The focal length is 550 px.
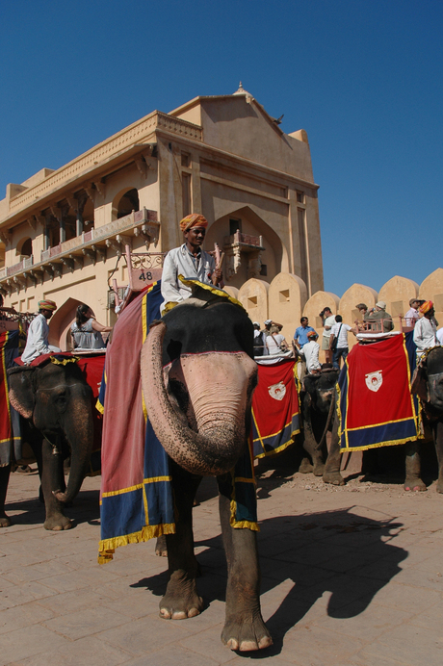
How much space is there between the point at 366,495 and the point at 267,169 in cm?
2262

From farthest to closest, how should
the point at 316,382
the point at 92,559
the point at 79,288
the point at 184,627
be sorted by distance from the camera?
the point at 79,288, the point at 316,382, the point at 92,559, the point at 184,627

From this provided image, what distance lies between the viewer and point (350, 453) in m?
8.39

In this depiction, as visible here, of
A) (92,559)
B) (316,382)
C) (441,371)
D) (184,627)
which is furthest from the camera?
(316,382)

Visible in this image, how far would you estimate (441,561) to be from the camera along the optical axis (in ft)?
13.2

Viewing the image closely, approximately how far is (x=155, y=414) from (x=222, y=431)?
12.5 inches

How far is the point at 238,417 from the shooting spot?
2.61 meters

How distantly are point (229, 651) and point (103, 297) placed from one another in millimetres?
23017

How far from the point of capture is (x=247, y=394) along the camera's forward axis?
281cm

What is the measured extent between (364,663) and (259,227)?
26.0 meters

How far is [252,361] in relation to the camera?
2.91m

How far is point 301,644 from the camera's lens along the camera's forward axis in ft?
9.31

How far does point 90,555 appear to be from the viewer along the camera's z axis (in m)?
4.68

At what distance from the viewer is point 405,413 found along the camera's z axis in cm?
707

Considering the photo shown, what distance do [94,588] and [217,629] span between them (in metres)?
1.15

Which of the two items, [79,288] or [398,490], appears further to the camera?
[79,288]

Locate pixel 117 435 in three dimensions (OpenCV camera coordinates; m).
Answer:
(-0.68, 0.67, 3.62)

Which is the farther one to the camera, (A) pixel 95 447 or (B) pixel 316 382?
(B) pixel 316 382

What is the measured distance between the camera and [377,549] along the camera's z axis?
444 centimetres

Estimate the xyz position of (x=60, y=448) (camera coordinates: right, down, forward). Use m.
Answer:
(-1.76, 1.27, 6.04)

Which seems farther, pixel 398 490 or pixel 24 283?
pixel 24 283

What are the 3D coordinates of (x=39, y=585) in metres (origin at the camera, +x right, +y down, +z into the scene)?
(-1.28, 1.78, 3.91)

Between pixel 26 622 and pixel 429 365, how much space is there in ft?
16.7
